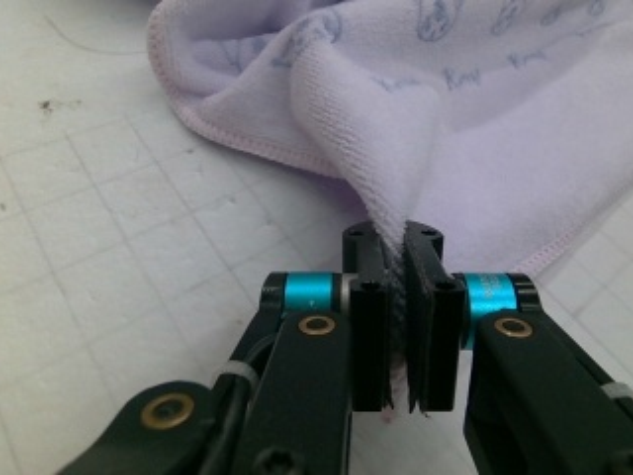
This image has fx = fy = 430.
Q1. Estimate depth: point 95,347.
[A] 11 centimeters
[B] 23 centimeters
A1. A

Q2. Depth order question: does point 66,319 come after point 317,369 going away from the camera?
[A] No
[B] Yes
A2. B

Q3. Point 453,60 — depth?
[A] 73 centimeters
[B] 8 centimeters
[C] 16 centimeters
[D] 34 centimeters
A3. C

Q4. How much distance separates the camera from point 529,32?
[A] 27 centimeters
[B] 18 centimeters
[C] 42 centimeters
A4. B

